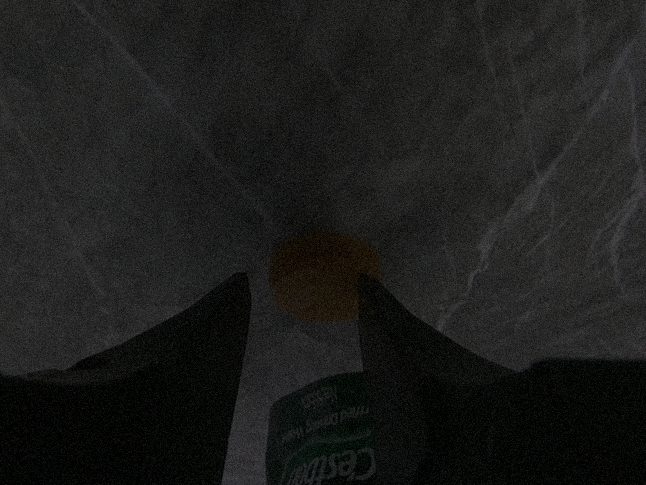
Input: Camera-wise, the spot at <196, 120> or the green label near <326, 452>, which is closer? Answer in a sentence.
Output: I'd say the spot at <196, 120>.
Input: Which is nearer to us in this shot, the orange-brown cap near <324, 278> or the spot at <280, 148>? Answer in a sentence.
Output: The spot at <280, 148> is the nearer one.
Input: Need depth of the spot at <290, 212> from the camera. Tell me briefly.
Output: Looks like 14.1cm.
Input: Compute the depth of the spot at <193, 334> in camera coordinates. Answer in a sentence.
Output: Its depth is about 9.1cm.
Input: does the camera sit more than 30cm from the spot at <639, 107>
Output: no
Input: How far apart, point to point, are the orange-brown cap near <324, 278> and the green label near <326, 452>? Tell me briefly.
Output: Estimated: 5.7cm.
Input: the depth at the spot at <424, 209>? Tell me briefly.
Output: About 14.1cm from the camera.
